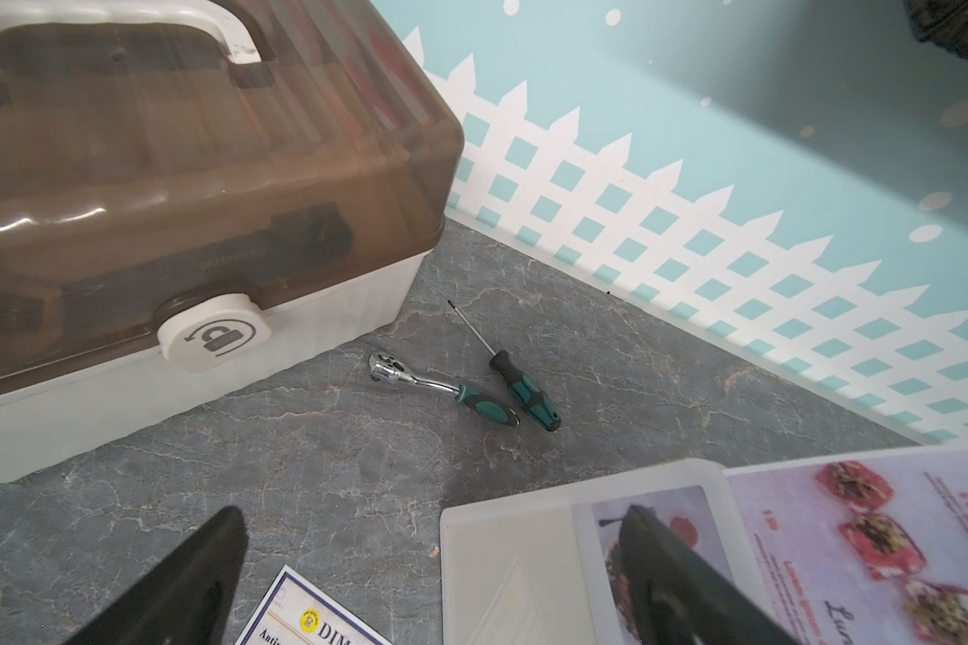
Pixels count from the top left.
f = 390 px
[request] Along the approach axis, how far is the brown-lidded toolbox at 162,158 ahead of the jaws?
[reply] 4.0 inches
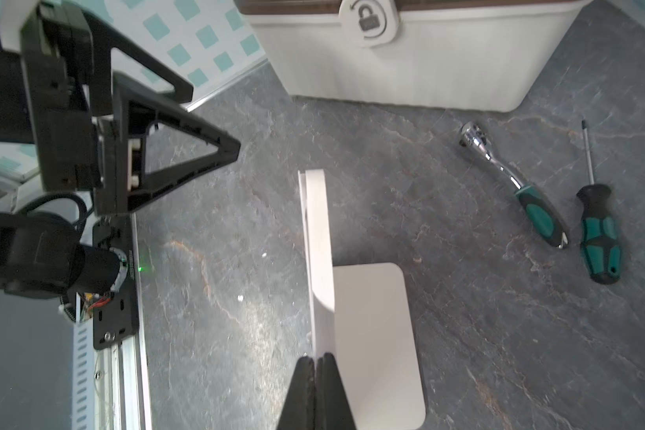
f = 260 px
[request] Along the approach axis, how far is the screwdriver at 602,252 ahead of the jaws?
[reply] 5.5 inches
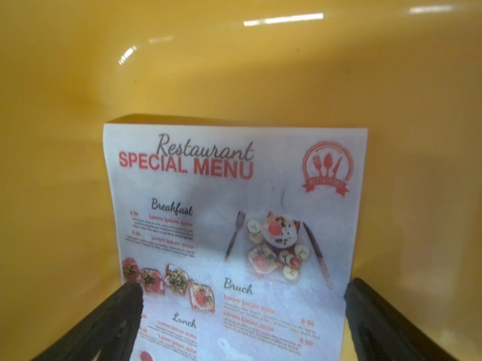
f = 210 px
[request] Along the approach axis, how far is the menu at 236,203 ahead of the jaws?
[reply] 1.1 inches
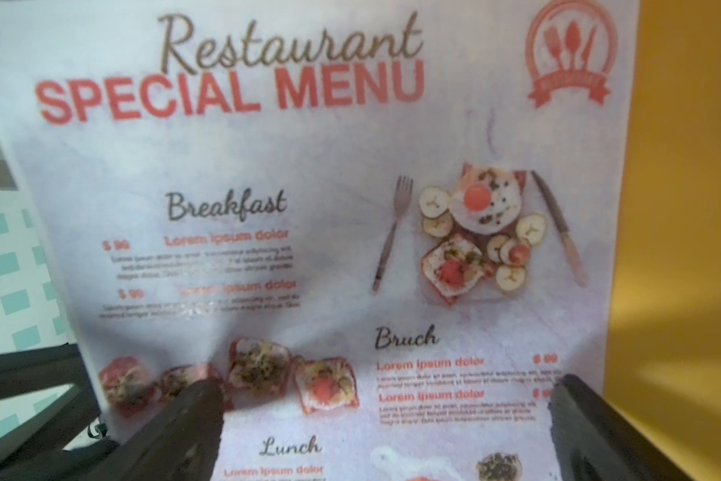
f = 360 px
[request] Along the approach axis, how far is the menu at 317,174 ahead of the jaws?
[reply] 0.7 inches
